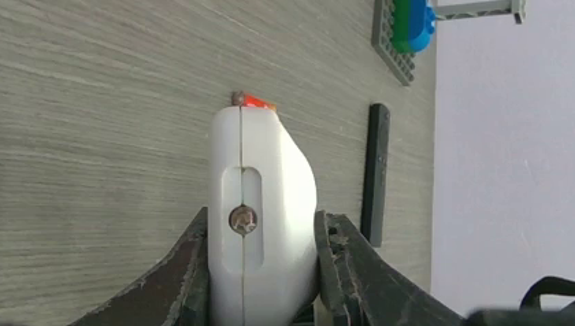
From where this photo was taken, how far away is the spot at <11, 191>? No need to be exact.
10 inches
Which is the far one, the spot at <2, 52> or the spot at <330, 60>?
the spot at <330, 60>
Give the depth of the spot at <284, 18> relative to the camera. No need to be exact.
18 inches
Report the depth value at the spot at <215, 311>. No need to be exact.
4 inches
